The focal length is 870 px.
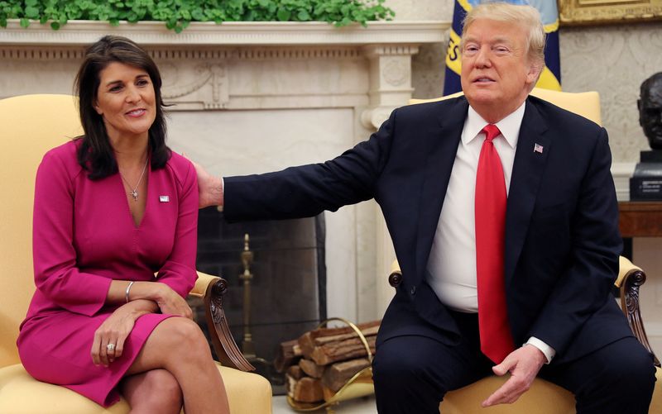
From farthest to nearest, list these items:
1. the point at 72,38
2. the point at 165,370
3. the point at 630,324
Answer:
the point at 72,38 → the point at 630,324 → the point at 165,370

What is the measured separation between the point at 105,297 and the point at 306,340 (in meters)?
1.70

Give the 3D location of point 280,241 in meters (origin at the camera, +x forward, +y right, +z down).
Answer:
(4.24, -0.24, 0.17)

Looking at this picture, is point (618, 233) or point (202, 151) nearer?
point (618, 233)

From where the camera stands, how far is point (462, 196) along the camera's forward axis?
7.47 ft

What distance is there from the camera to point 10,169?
102 inches

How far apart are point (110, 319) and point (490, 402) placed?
3.01 ft

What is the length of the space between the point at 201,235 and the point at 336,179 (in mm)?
1902

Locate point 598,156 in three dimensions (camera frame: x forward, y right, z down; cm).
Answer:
(228, 70, -13)

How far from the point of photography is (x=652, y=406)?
2.17 metres

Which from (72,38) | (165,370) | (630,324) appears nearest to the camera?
(165,370)

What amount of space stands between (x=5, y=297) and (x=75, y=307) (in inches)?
17.6

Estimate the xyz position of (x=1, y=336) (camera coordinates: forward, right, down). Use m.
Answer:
(2.46, -0.93, 0.37)

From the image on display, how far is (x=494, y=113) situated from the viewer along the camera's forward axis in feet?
7.59

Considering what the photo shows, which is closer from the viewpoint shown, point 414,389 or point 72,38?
point 414,389

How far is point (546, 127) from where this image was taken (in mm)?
2312

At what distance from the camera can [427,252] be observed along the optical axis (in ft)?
7.31

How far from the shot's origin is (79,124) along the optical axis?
2688 millimetres

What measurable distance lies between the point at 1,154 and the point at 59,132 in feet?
0.61

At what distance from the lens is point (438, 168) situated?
7.54 feet

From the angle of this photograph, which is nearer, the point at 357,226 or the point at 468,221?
the point at 468,221

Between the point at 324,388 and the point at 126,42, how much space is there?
74.7 inches

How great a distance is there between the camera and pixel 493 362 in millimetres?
2225
